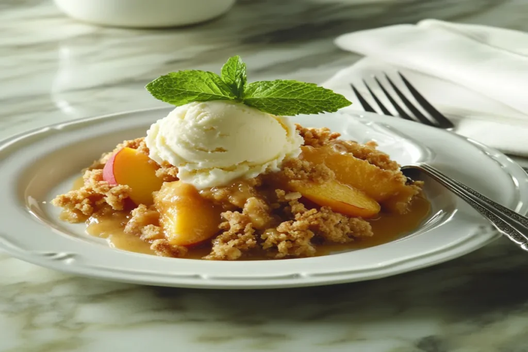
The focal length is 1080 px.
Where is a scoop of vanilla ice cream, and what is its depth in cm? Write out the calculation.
Pixel: (221, 141)
Endpoints: (147, 141), (302, 141)
Size in pixels = 302 − 147 = 155 px
Real size ≈ 6.1 cm
Distance = focal length × real size ÷ size in pixels = 1080 × 6.1 ÷ 155 = 42.5 cm
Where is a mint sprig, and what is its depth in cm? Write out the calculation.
Pixel: (245, 91)
Endpoints: (150, 82), (350, 103)
Size in pixels = √((350 − 150)² + (103 − 82)²) = 201 px
Real size ≈ 7.9 cm
Distance = focal length × real size ÷ size in pixels = 1080 × 7.9 ÷ 201 = 42.4 cm
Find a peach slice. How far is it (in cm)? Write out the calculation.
Pixel: (363, 175)
Endpoints: (301, 147), (411, 198)
Size in pixels = √((411 − 301)² + (198 − 147)²) = 121 px
Real size ≈ 4.9 cm
Distance = focal length × real size ÷ size in pixels = 1080 × 4.9 ÷ 121 = 43.7 cm
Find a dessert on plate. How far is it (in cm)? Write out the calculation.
Pixel: (242, 178)
Endpoints: (58, 196), (422, 185)
Size in pixels = √((422 − 58)² + (196 − 185)²) = 364 px
Real size ≈ 14.2 cm
Distance = focal length × real size ÷ size in pixels = 1080 × 14.2 ÷ 364 = 42.1 cm
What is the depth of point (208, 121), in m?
0.419
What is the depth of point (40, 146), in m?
0.473
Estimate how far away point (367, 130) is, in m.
0.504
